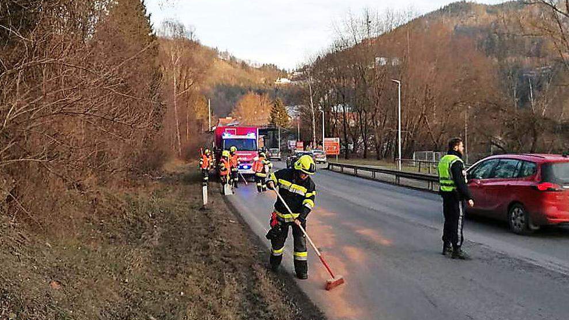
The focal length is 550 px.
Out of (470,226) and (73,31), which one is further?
(470,226)

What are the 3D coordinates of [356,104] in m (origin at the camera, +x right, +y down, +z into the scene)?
(8.24, -6.30, 62.62)

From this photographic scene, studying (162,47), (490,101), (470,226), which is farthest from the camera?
(162,47)

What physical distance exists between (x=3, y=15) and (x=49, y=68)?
1041mm

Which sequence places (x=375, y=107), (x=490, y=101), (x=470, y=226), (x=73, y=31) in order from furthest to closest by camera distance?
(x=375, y=107) → (x=490, y=101) → (x=470, y=226) → (x=73, y=31)

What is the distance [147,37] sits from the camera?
66.8ft

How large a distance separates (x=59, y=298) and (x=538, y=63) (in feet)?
160

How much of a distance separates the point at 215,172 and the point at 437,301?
78.9ft

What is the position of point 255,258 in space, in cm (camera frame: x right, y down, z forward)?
(-47, 159, 881)

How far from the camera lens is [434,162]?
35.2m

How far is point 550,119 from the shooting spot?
3358 cm

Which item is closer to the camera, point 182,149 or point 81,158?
point 81,158

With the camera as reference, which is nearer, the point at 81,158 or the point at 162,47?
the point at 81,158

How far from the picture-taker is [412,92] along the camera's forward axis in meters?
53.8

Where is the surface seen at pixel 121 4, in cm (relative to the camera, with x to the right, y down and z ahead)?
(-499, -475, 1660)

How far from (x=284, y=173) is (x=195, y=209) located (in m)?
8.52

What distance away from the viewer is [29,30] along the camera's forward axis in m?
8.14

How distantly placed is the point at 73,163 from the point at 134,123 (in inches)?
57.5

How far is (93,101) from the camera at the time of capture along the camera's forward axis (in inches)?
365

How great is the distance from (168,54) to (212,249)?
4425 centimetres

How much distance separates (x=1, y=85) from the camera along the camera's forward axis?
7.95 metres

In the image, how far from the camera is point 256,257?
8906mm

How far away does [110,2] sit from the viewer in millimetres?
12910
